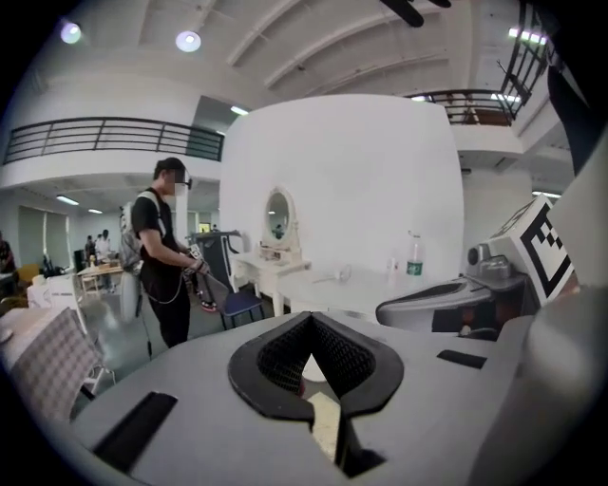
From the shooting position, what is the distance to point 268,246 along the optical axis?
1657 mm

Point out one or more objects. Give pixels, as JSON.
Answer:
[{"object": "railed mezzanine", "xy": [104, 140]}, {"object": "oval mirror", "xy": [279, 212]}]

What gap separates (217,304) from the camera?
907 millimetres

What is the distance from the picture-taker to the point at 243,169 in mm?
2034

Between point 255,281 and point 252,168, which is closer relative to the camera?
point 255,281

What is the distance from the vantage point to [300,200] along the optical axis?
1.365 m

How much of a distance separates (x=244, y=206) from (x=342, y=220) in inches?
62.10

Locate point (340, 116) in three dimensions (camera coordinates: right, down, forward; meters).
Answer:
(0.300, -1.124, 1.017)

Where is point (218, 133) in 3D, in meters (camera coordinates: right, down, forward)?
(-2.096, -2.584, 2.587)

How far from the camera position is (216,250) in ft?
5.129

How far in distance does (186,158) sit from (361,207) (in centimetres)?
332.7

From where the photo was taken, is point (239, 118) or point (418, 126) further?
point (239, 118)

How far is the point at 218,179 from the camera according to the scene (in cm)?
271.4

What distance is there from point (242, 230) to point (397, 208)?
2.028 metres

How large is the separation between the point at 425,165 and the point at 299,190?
106.2cm

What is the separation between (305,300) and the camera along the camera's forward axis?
0.645m

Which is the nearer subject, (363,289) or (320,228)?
(363,289)

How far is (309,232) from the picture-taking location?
1.331 m
